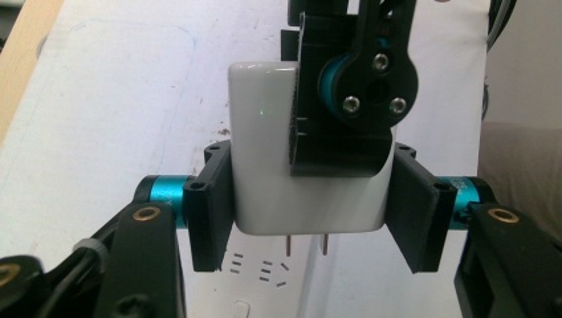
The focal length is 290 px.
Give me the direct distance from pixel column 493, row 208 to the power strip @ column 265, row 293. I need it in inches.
Looks like 7.7 inches.

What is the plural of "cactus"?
Cacti or cactuses

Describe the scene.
Black robotic gripper parts with blue accents hold a glossy white plug-in adapter with two metal prongs. Below it is a white power strip with slots, lying on a pale surface. Some dark cables are visible at the upper right.

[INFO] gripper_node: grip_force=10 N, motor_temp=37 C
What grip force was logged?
10 N

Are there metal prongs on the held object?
Yes, two metal prongs stick out of it.

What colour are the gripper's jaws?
Black

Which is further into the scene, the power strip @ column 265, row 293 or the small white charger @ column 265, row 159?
The power strip is more distant.

